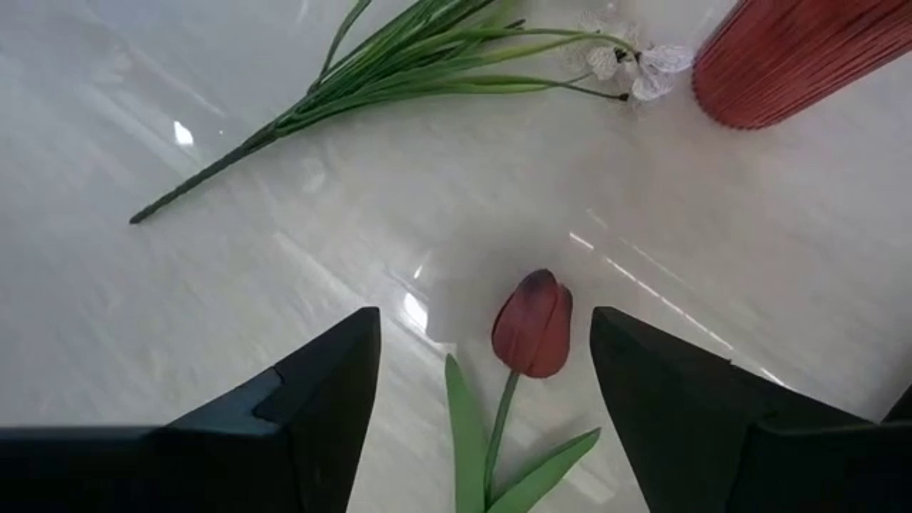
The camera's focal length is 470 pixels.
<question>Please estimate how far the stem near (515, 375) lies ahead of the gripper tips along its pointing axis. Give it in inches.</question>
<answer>3.6 inches.</answer>
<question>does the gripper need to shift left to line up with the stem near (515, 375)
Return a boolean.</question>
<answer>False</answer>
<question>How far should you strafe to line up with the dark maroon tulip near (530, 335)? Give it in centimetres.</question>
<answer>Right: 2.2 centimetres.</answer>
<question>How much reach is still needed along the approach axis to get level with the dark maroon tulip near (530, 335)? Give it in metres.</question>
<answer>0.080 metres.</answer>
